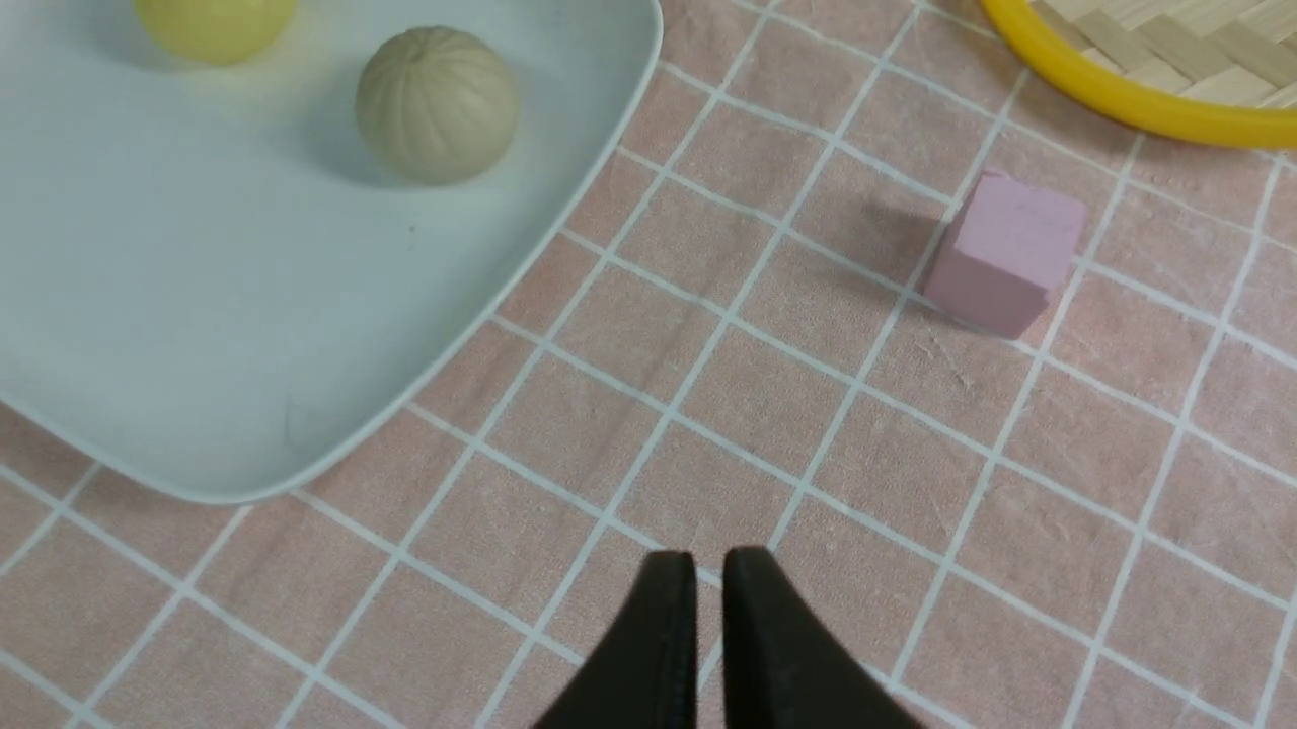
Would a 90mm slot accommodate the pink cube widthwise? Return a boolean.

True

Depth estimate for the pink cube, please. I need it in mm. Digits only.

284

